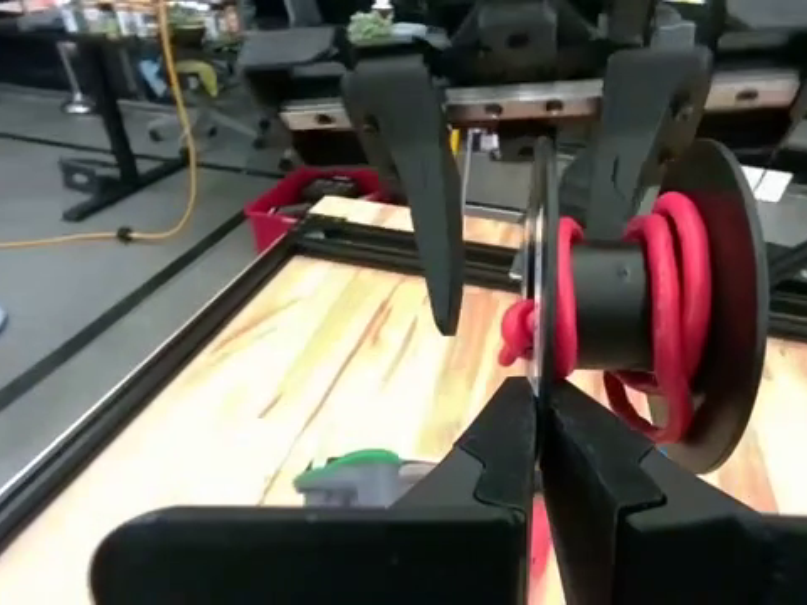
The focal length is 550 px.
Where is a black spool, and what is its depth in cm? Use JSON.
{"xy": [612, 299], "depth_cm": 11.8}
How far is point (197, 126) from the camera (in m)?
3.288
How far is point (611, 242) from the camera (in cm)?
12.5
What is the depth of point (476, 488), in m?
0.062
